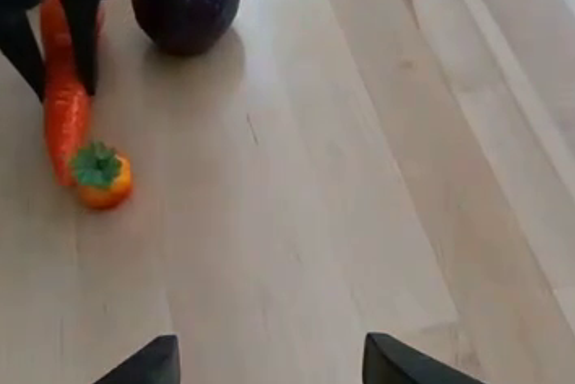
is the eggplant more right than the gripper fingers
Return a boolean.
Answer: False
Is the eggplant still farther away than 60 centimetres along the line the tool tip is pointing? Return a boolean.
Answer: False
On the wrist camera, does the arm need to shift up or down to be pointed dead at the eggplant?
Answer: Up.
